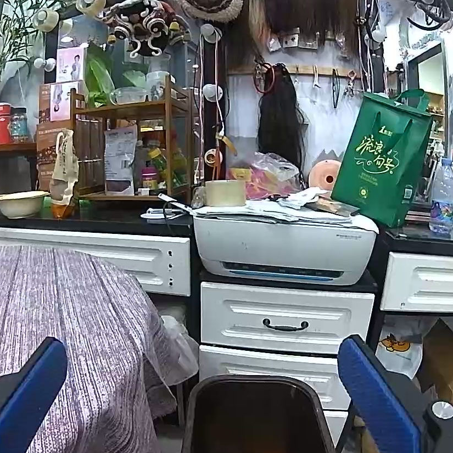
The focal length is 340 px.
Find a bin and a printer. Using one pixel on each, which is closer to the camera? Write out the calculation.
Bin: pixel (244, 421), depth ≈ 57.1 cm
Printer: pixel (258, 240), depth ≈ 72.9 cm
Comparison: 57.1 < 72.9
Closer: bin
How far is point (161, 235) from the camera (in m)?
0.83
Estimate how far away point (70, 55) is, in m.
1.09
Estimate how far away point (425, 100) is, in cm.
68.1
